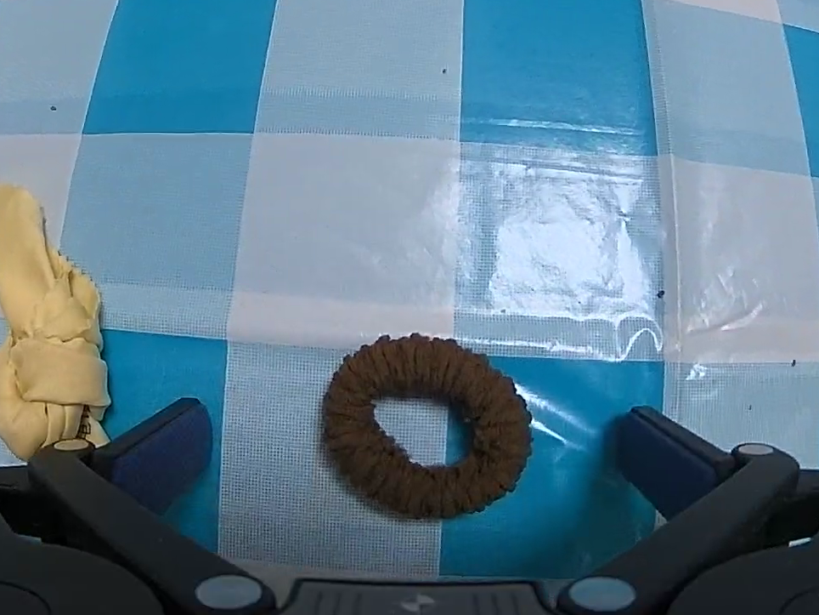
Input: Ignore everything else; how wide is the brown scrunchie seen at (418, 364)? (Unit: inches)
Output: 1.9in
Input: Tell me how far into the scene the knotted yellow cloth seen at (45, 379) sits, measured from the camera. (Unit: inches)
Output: 5.2in
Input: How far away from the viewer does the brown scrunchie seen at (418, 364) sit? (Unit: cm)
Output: 14.5cm
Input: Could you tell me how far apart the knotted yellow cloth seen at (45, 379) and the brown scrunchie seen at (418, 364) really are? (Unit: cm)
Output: 9.1cm
